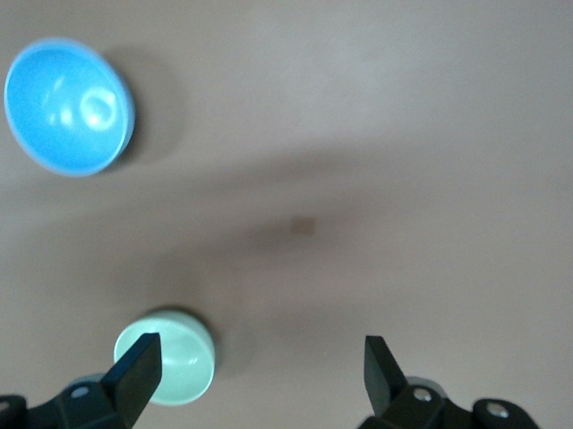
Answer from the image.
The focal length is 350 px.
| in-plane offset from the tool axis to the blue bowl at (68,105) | Left: 242 mm / up: 160 mm. |
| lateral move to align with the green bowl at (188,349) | Left: 125 mm. |
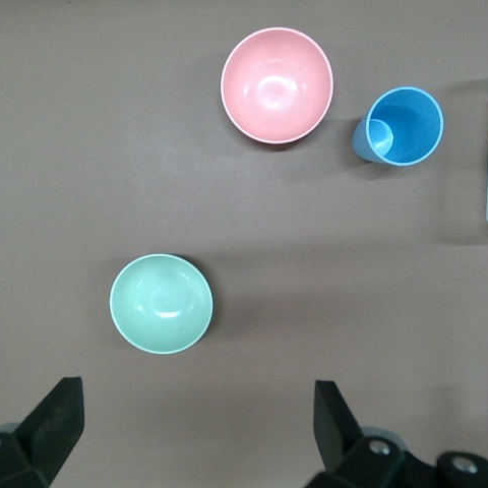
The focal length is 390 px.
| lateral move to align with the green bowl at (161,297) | Left: 82 mm. |
